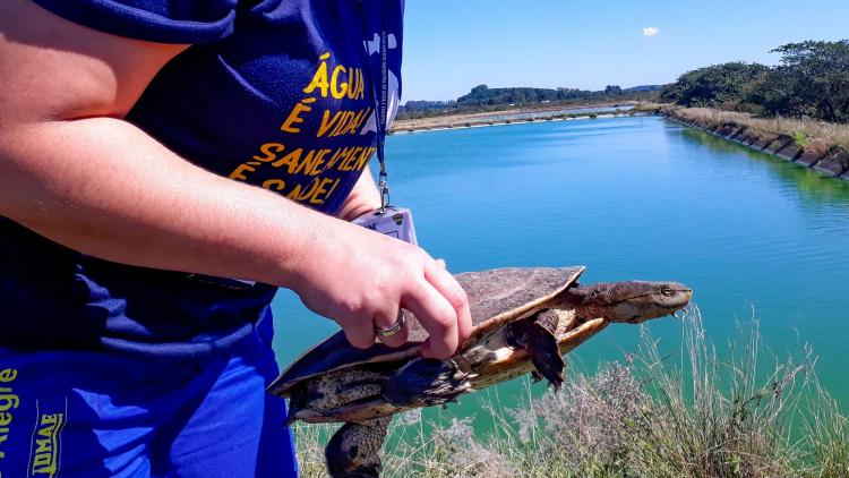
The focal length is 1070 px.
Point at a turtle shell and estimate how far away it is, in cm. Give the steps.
Pixel: (483, 307)
Opposite edges: (268, 386), (583, 269)
Span in the image = sqrt((583 - 268)^2 + (386 - 269)^2) = 336 px
Actual span ≈ 29.0 cm
Distance = focal length * actual span / span in the image = 1070 * 29.0 / 336 = 92.4 cm
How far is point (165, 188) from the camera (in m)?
0.643
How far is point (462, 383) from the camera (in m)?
0.898
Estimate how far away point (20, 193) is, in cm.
63.2
